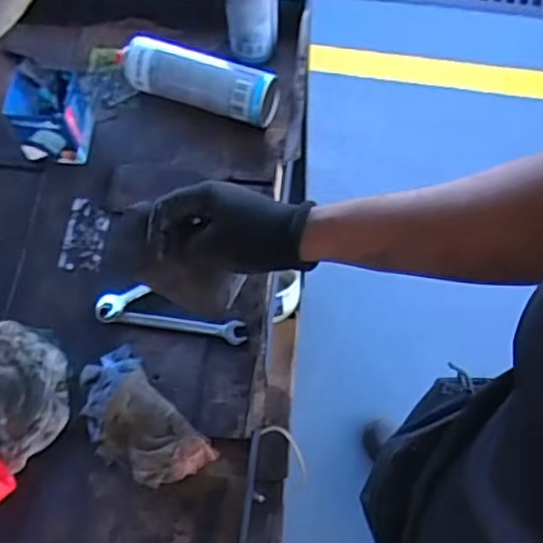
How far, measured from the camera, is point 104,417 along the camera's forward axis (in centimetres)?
68.1

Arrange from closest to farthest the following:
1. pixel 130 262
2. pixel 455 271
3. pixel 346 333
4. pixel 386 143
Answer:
pixel 455 271, pixel 130 262, pixel 346 333, pixel 386 143

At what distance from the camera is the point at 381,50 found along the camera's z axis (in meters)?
1.962

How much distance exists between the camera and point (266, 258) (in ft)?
1.764

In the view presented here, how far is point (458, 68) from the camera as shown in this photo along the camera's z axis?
75.82 inches

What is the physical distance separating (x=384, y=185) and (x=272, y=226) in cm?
141.2

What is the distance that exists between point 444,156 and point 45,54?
1254mm

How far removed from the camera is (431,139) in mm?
1910

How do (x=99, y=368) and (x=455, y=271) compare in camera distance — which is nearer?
(x=455, y=271)

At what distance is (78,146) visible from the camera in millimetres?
845

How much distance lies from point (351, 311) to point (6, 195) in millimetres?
723

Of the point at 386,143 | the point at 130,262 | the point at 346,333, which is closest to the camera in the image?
the point at 130,262

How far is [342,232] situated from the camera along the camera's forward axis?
52.0cm

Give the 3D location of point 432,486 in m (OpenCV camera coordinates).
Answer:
(0.133, 0.177, 0.513)

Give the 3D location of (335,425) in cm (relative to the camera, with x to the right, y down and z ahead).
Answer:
(14.1, 33.8, 138.5)

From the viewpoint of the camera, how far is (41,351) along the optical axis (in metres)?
0.732

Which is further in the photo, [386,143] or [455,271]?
[386,143]

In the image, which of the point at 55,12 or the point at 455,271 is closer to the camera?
the point at 455,271

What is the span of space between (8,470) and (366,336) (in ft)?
2.792

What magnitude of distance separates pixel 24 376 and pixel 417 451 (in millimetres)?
436

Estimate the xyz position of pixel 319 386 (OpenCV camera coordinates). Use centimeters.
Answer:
(10.3, 24.8, 136.3)

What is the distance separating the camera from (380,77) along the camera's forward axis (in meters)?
1.956
